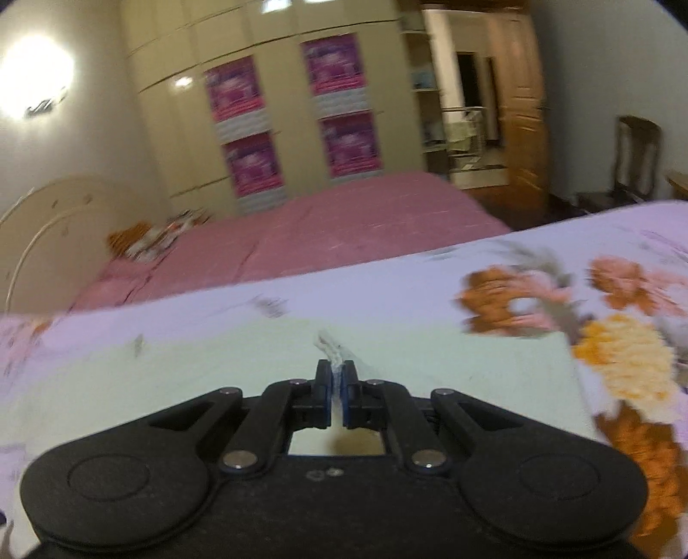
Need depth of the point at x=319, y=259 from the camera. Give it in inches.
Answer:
The range from the camera to the point at x=319, y=259 is 41.1 inches.
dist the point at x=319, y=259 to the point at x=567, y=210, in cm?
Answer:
The straight-line distance between the point at x=319, y=259 and the point at x=567, y=210 is 228.8 centimetres.
